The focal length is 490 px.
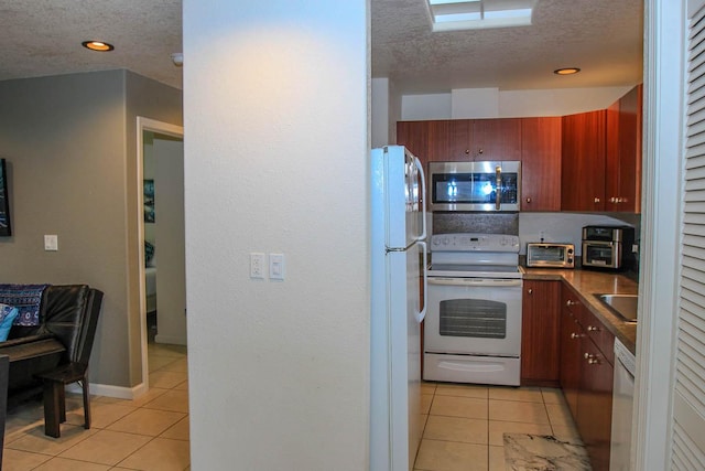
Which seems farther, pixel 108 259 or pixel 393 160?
pixel 108 259

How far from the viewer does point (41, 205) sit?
150 inches

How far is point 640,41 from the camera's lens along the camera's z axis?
2.94m

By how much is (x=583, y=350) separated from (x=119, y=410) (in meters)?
3.08

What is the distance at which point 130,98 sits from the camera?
361 centimetres

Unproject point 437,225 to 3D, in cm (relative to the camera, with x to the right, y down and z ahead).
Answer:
(78, -9, 451)

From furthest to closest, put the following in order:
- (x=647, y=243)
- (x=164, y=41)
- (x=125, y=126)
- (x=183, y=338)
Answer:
(x=183, y=338), (x=125, y=126), (x=164, y=41), (x=647, y=243)

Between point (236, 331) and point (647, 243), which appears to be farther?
point (236, 331)

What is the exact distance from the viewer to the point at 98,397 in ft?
12.2

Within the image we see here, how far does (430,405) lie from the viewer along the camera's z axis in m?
3.52

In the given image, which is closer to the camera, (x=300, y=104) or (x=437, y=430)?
(x=300, y=104)

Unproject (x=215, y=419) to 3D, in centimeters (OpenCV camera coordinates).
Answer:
(-64, 86, 230)

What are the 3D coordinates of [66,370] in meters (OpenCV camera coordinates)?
(-1.85, 0.87, 3.19)

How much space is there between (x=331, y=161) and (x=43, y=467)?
2.37 m

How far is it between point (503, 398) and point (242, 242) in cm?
246

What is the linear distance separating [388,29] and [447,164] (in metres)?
1.56

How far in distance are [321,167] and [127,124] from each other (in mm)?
2195

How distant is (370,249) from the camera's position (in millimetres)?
2219

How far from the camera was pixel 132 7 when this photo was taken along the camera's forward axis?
247 cm

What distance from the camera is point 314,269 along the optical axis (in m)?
2.11

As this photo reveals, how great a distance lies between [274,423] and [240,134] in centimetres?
130

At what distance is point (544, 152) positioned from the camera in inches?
157

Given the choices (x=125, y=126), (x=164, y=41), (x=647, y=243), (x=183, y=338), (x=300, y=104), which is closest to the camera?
(x=647, y=243)
